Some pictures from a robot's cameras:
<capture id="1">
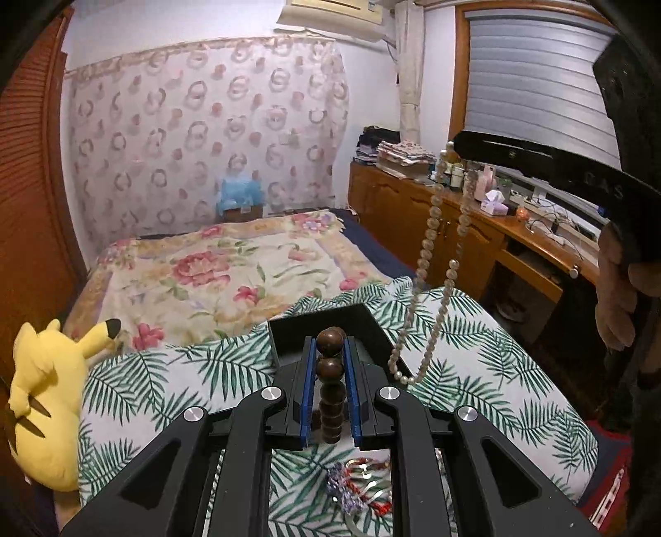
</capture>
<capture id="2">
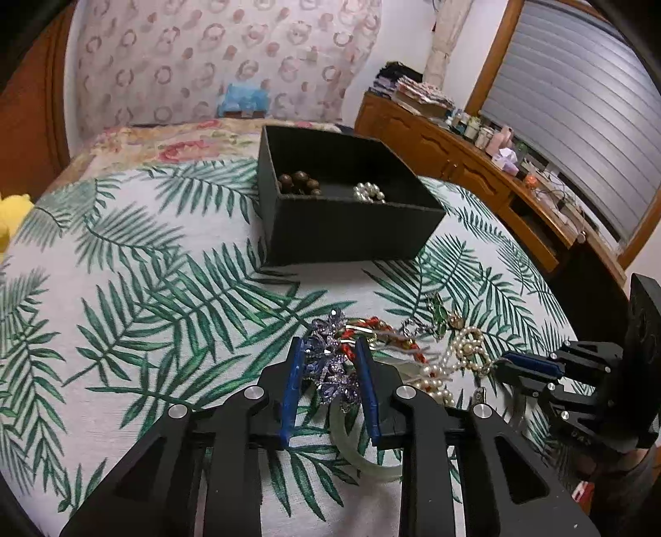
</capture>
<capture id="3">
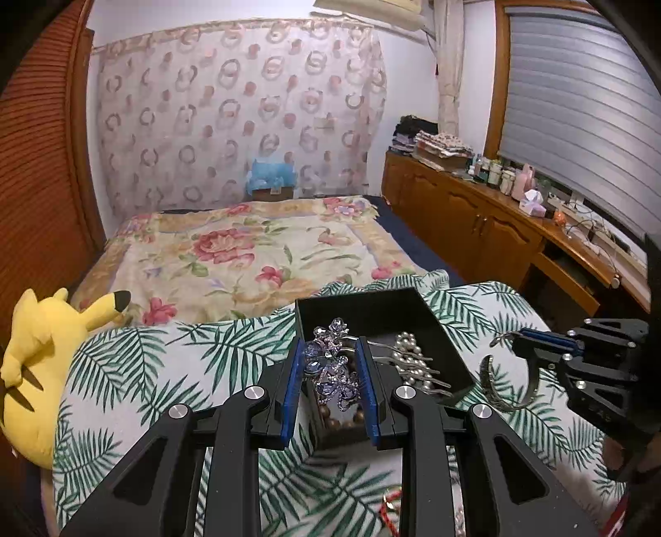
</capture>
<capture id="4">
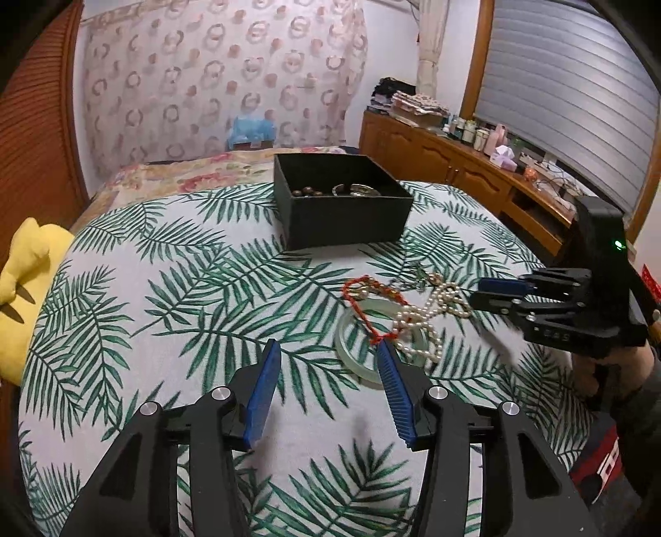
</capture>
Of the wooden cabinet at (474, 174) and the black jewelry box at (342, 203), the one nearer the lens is the black jewelry box.
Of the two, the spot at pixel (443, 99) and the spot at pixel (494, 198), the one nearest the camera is the spot at pixel (494, 198).
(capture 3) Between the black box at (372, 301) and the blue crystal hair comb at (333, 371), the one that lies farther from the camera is the black box.
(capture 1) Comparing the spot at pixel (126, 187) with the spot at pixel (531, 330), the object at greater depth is the spot at pixel (126, 187).
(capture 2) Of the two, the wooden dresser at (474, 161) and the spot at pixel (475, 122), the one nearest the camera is the wooden dresser at (474, 161).
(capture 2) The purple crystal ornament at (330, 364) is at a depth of twelve centimetres.
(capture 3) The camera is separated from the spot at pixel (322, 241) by one hundred three centimetres.
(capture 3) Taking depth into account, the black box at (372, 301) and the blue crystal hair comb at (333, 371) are fourteen centimetres apart.
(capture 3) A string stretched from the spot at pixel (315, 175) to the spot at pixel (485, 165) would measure one hundred thirty-one centimetres.
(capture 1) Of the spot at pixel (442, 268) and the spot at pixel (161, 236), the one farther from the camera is the spot at pixel (442, 268).
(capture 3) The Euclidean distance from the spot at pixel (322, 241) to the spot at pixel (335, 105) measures one hundred thirty-three centimetres.
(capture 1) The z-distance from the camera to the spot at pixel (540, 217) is one hundred ten centimetres.
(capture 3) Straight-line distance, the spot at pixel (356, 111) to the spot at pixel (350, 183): sixty-two centimetres.
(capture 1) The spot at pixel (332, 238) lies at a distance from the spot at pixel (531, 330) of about one hundred thirty-two centimetres.
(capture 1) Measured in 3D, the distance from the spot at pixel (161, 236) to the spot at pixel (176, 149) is eighty centimetres.
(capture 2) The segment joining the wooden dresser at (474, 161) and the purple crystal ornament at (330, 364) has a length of one hundred forty-one centimetres.
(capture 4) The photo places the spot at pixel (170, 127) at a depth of one hundred thirty-eight centimetres.
